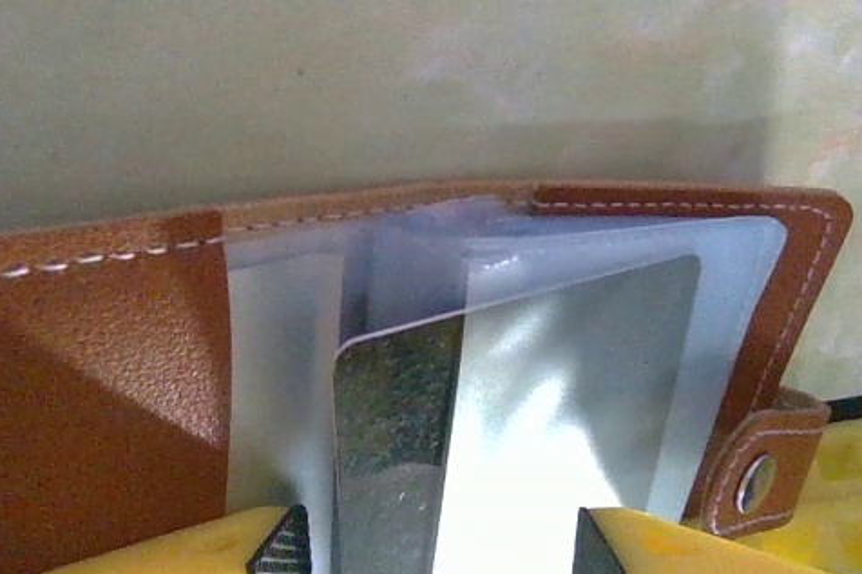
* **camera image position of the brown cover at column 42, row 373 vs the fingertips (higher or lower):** higher
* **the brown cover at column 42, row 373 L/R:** left
